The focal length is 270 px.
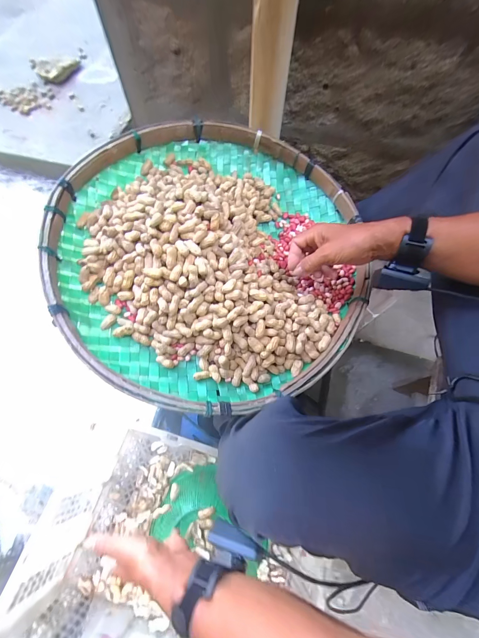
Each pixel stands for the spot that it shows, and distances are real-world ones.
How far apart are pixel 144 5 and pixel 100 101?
64.5 cm

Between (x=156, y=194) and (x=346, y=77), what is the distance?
48.1 centimetres

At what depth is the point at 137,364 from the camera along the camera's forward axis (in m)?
0.44

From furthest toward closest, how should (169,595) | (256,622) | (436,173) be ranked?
(436,173) → (169,595) → (256,622)

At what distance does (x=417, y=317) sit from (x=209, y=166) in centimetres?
70.4

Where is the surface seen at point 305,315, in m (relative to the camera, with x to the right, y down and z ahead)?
(0.121, -0.007, 0.491)

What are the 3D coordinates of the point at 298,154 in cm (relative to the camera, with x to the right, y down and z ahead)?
(12.4, -34.3, 56.1)

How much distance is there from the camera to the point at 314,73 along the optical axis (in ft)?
1.89

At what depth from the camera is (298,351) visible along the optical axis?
45.6 centimetres

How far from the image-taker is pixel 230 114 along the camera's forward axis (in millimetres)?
706

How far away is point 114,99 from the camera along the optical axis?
99.9 centimetres

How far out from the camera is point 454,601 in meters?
0.26

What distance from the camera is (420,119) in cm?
60.7

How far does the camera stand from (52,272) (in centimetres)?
40.4

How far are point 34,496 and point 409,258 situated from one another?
969 mm

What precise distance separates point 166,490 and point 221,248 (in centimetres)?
53.1

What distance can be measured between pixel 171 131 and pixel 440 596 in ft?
2.50

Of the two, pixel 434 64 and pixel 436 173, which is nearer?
pixel 436 173

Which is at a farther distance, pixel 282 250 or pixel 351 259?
pixel 282 250

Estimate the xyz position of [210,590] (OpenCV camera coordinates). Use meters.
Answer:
(-0.030, 0.289, 0.287)

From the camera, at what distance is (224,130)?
0.55m

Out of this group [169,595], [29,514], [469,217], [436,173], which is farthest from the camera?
[29,514]

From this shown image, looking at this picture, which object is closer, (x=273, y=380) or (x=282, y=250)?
(x=273, y=380)
